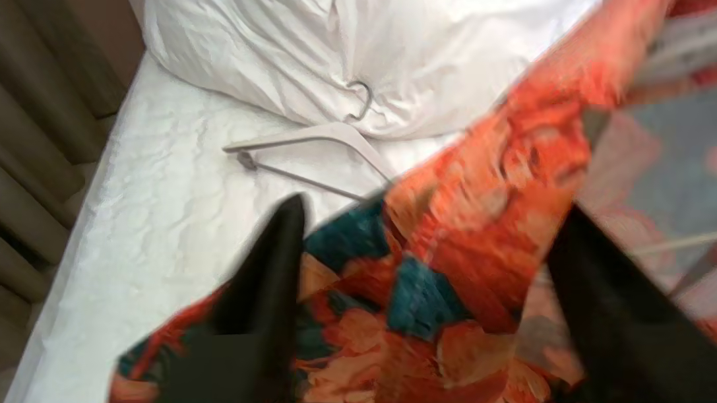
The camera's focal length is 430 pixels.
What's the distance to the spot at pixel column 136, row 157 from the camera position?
Approximately 37.0 inches.
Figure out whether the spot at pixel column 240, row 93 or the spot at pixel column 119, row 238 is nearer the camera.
The spot at pixel column 119, row 238 is closer.
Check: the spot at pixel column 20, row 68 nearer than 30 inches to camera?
no
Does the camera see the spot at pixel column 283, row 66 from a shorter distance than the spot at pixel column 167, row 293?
no
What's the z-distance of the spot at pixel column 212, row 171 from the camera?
About 35.8 inches.
